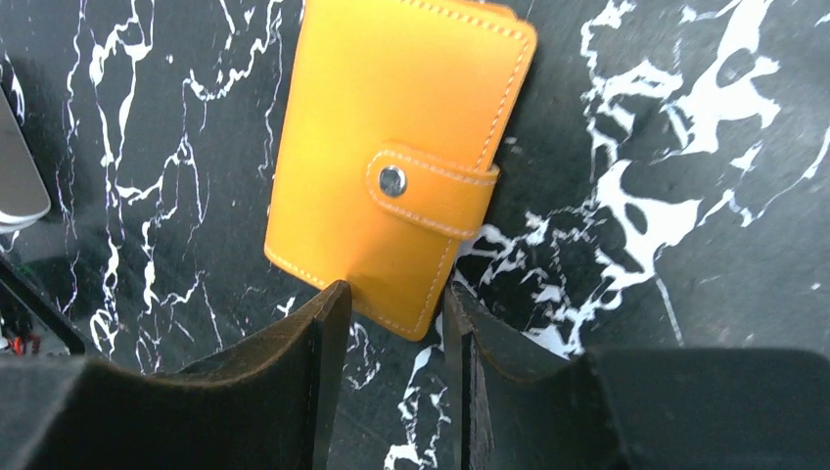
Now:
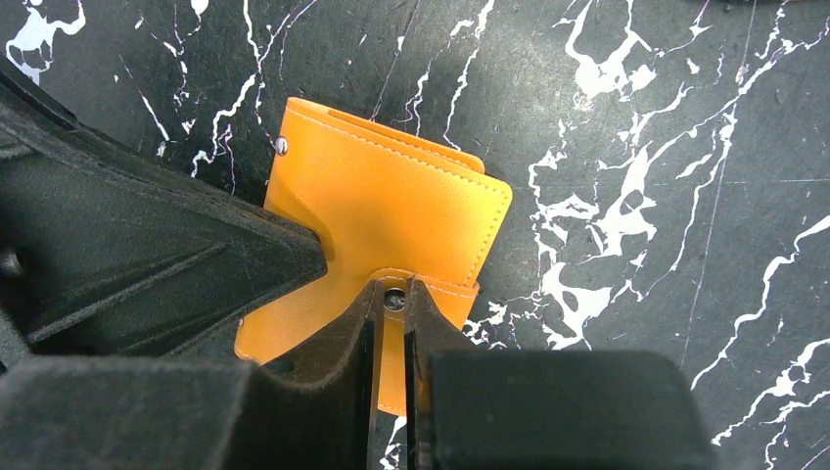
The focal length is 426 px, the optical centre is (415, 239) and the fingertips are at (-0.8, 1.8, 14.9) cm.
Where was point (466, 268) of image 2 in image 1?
[478, 143]
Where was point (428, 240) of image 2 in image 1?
[433, 105]
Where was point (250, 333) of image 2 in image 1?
[275, 230]
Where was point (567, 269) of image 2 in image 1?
[632, 171]
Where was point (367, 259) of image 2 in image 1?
[366, 131]
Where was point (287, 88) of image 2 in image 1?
out of view
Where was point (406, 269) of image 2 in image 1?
[407, 143]
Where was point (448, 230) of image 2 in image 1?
[457, 91]
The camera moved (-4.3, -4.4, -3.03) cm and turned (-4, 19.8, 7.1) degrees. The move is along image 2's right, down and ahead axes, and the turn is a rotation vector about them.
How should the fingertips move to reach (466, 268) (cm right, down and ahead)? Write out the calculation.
In image 1: (478, 143)
Lens distortion: small
Without the rotation = (478, 143) rotated by (4, -19.8, -7.1) degrees = (314, 111)
Parallax in y = 111 − 268 = -157 px
Pixels from centre = 111 − 239 = -128 px
Depth = (focal length × move down − pixels from centre × move ahead) ÷ parallax = (426 × (-4.4) − (-128) × (-3.03)) ÷ (-157) = (-1874.4 − 387.84) ÷ (-157) = -2262.24 ÷ (-157) = 14.4 cm
Right of the camera = (x − centre x) × depth ÷ focal length = (466 − 415) × 14.4 ÷ 426 = 1.7 cm
Down from the camera = (y − centre y) × depth ÷ focal length = (268 − 239) × 14.4 ÷ 426 = 1.0 cm
From the fingertips = (right, down, depth) − fingertips = (1.7, 1.0, 14.4) − (-0.8, 1.8, 14.9) = (2.5, -0.8, -0.5) cm
Would the fingertips close on that exact spot? maybe
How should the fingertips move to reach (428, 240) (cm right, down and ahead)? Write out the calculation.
In image 1: (433, 105)
Lens distortion: small
Without the rotation = (433, 105) rotated by (4, -19.8, -7.1) degrees = (260, 71)
Parallax in y = 71 − 240 = -169 px
Pixels from centre = 71 − 239 = -168 px
Depth = (focal length × move down − pixels from centre × move ahead) ÷ parallax = (426 × (-4.4) − (-168) × (-3.03)) ÷ (-169) = (-1874.4 − 509.04) ÷ (-169) = -2383.44 ÷ (-169) = 14.1 cm
Right of the camera = (x − centre x) × depth ÷ focal length = (428 − 415) × 14.1 ÷ 426 = 0.4 cm
Down from the camera = (y − centre y) × depth ÷ focal length = (240 − 239) × 14.1 ÷ 426 = 0.0 cm
From the fingertips = (right, down, depth) − fingertips = (0.4, 0.0, 14.1) − (-0.8, 1.8, 14.9) = (1.2, -1.8, -0.8) cm
Would the fingertips close on that exact spot? maybe
